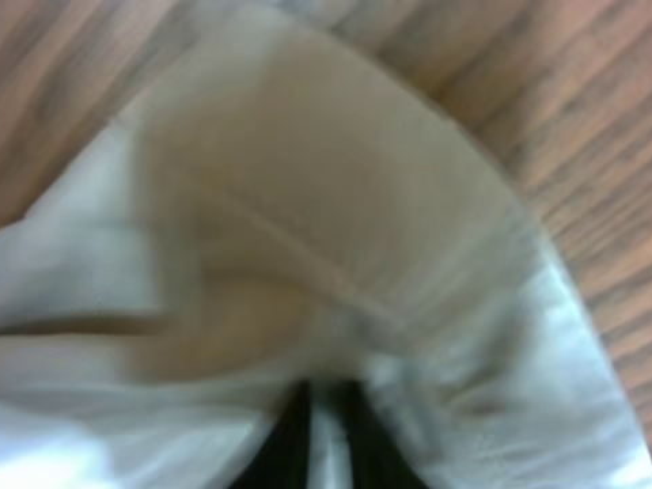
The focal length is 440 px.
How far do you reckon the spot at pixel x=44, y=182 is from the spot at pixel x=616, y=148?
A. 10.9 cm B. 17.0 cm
A
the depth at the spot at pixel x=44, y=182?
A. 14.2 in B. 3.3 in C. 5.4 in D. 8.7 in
B
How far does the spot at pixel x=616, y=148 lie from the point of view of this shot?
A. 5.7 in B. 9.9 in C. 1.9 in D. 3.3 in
D
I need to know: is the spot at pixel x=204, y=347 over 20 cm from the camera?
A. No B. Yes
A
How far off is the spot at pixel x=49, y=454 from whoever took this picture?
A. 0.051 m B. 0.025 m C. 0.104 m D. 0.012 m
C
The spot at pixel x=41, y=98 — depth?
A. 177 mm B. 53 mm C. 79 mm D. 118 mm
C
